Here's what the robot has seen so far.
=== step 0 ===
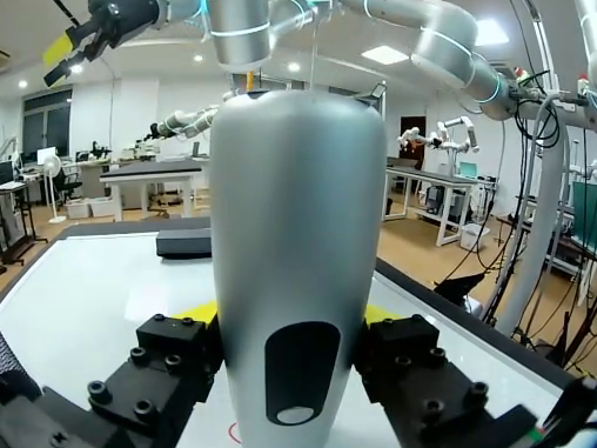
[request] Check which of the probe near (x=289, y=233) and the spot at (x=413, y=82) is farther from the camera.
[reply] The spot at (x=413, y=82).
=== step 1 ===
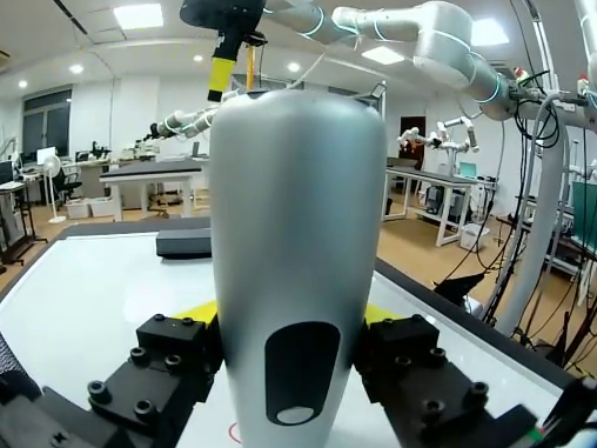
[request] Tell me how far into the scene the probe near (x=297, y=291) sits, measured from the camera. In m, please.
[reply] Approximately 0.07 meters.
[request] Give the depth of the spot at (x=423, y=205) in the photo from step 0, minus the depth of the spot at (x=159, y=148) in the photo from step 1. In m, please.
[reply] 0.67 meters.
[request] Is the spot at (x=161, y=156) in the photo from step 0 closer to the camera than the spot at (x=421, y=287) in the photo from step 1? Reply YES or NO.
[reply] NO.
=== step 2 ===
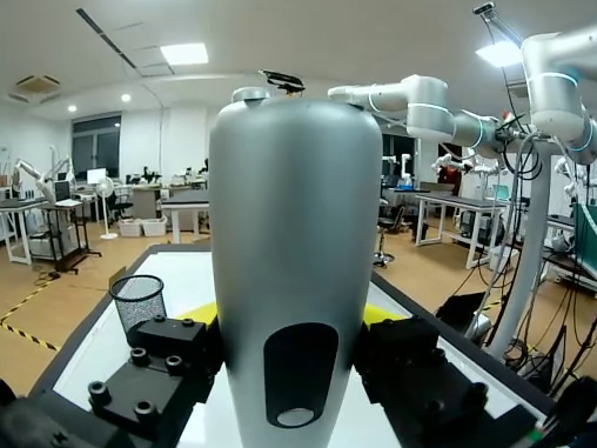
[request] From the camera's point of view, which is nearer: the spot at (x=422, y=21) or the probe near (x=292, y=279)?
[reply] The probe near (x=292, y=279).
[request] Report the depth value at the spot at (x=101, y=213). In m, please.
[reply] Approximately 4.08 meters.
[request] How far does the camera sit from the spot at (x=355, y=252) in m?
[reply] Approximately 0.07 meters.
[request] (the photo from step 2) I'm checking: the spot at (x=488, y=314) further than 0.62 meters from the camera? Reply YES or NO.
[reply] YES.
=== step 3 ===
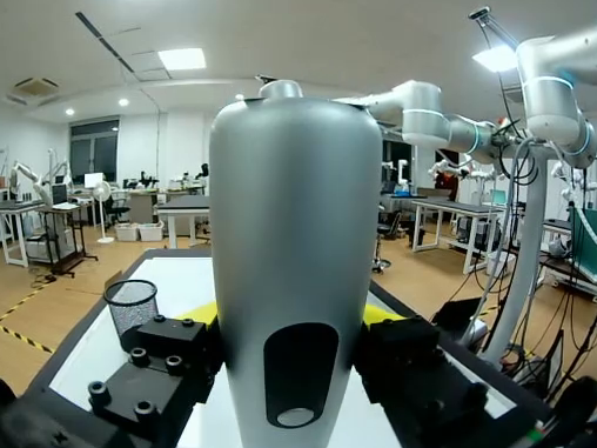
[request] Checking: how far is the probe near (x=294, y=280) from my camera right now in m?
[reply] Approximately 0.07 meters.
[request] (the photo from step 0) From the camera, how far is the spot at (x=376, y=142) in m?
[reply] Approximately 0.07 meters.
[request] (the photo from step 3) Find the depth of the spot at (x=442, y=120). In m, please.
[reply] Approximately 0.57 meters.
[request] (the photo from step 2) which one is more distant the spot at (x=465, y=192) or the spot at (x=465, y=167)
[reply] The spot at (x=465, y=192).
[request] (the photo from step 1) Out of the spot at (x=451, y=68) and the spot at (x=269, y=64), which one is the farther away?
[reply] The spot at (x=269, y=64).
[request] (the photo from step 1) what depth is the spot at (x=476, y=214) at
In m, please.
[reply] Approximately 3.75 meters.
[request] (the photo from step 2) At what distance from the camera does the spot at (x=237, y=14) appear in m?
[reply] Approximately 1.78 meters.
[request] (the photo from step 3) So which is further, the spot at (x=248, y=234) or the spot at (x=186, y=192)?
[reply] The spot at (x=186, y=192).
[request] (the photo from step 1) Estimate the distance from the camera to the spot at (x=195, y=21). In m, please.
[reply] Approximately 0.23 meters.
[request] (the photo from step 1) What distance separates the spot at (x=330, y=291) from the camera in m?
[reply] Approximately 0.07 meters.
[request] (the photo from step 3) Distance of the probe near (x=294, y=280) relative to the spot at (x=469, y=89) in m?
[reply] Approximately 4.73 meters.
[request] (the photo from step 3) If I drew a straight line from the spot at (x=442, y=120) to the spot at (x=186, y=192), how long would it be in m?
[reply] Approximately 3.95 meters.
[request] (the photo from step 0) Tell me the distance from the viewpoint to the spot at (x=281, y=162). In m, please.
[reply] Approximately 0.06 meters.
